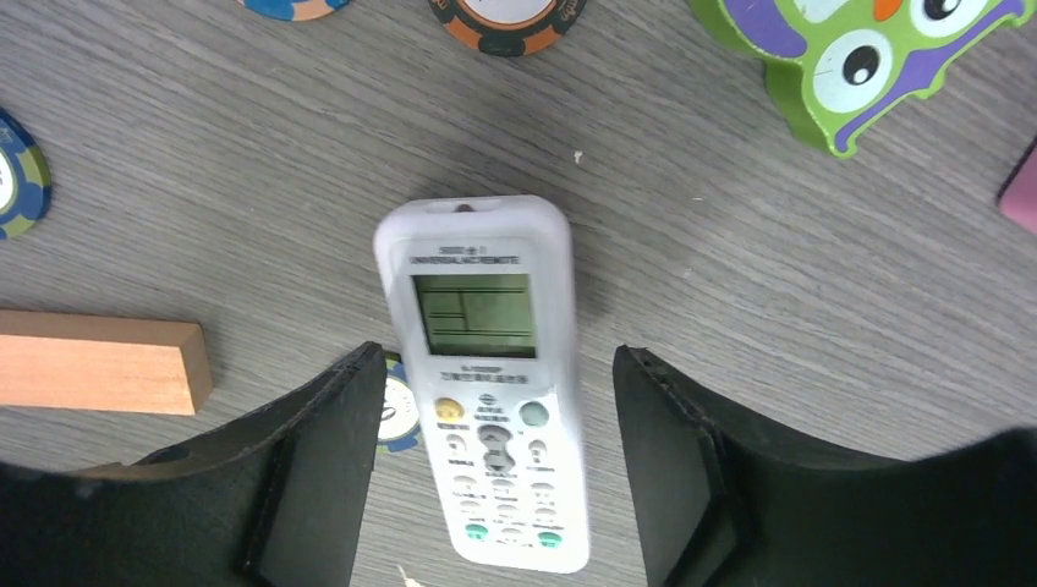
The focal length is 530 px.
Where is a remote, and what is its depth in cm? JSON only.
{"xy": [473, 253], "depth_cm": 11.6}
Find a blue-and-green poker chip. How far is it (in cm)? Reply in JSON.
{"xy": [31, 184], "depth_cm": 13.3}
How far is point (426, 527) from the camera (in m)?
0.204
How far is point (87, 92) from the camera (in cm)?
12.7
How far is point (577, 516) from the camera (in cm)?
15.2
